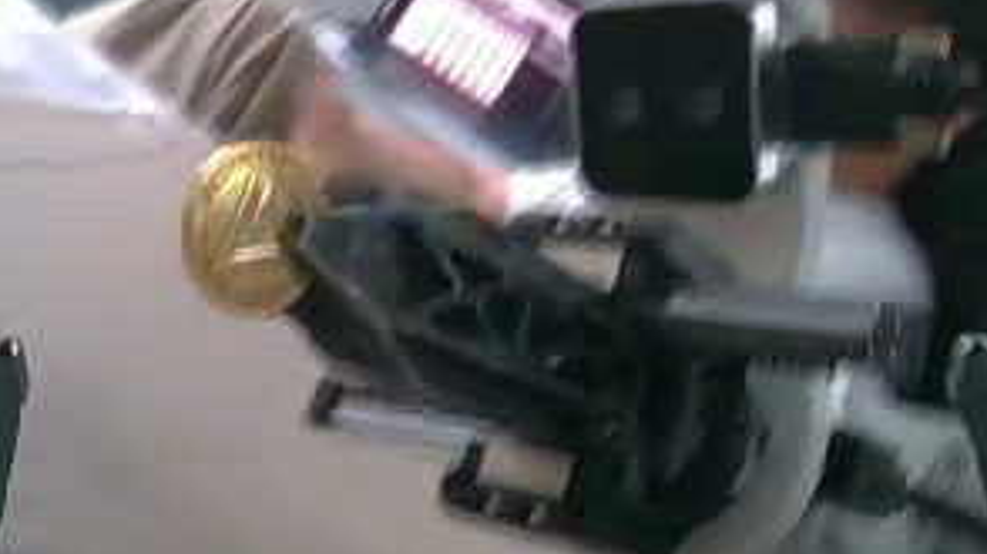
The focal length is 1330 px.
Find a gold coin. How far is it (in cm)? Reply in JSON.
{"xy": [253, 193], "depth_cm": 19.3}
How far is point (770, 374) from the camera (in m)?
0.239
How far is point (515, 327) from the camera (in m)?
0.220
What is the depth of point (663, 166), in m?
0.250
